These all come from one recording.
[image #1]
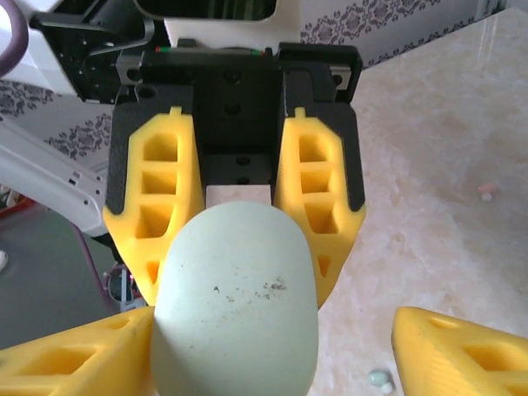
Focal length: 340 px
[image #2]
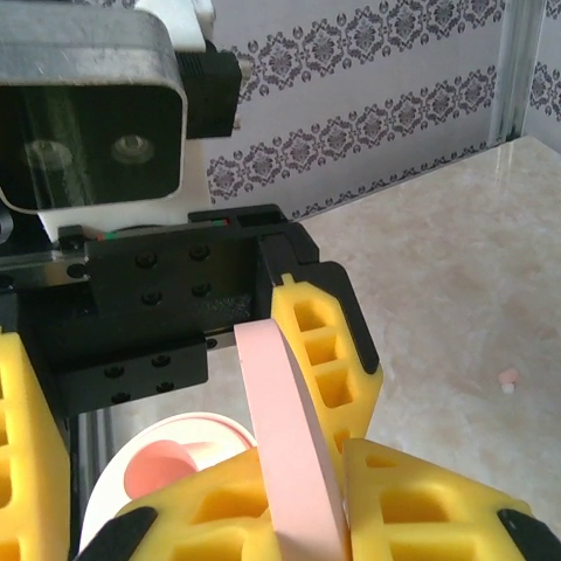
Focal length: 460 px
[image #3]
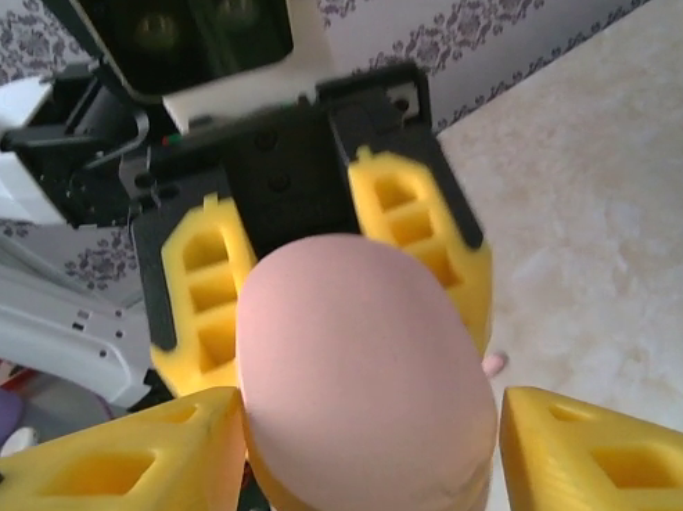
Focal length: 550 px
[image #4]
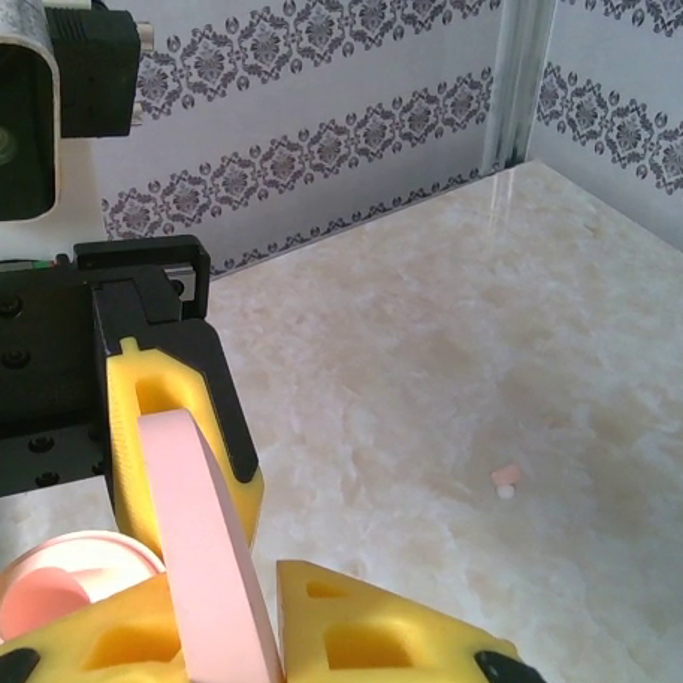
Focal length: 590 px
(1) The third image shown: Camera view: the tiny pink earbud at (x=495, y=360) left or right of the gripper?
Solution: Right
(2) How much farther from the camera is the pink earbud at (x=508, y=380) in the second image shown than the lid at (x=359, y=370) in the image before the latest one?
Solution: 37.8 centimeters
